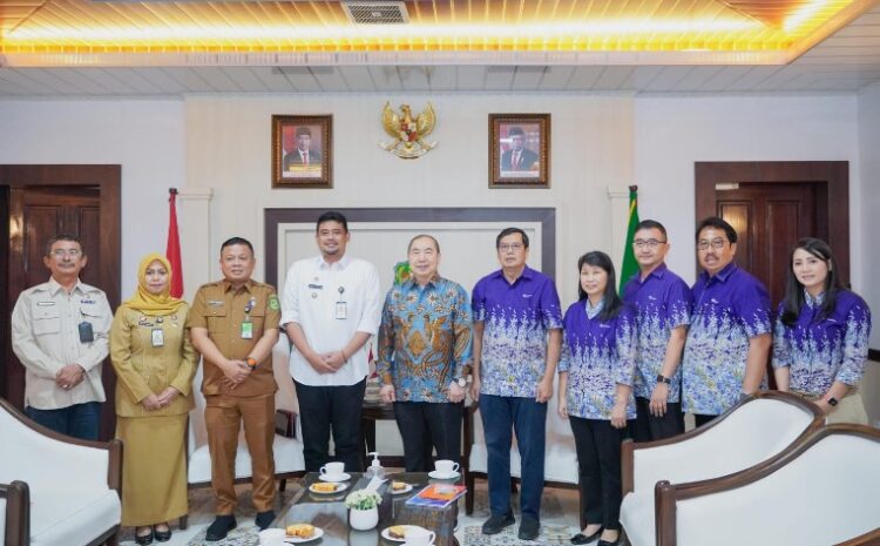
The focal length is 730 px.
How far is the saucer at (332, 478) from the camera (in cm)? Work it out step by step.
Edge pixels: (318, 478), (351, 476)
Real size ≈ 12.6 cm
Size in the image = √((351 − 318)² + (478 − 476)²) = 33 px
Distance from the camera = focal length × real size / size in the image = 730 × 12.6 / 33 = 278.7 cm
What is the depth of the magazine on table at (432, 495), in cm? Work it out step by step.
Edge pixels: (406, 504), (465, 487)
Real size ≈ 22.0 cm
Size in the image = √((465 − 406)² + (504 − 487)²) = 61 px
Distance from the camera = focal length × real size / size in the image = 730 × 22.0 / 61 = 263.3 cm
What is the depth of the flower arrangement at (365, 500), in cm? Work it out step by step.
Edge pixels: (345, 499), (382, 499)
Real size ≈ 11.9 cm
Size in the image = 382 − 345 = 37 px
Distance from the camera = focal length × real size / size in the image = 730 × 11.9 / 37 = 234.8 cm
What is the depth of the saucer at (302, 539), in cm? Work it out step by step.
Edge pixels: (285, 538), (324, 534)
Real size ≈ 11.7 cm
Size in the image = √((324 − 285)² + (538 − 534)²) = 39 px
Distance from the camera = focal length × real size / size in the image = 730 × 11.7 / 39 = 219.0 cm
